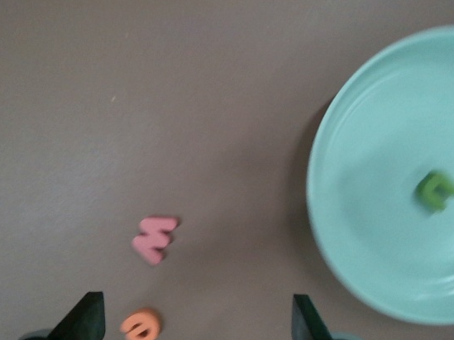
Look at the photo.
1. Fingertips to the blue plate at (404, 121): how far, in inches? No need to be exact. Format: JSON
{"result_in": 7}
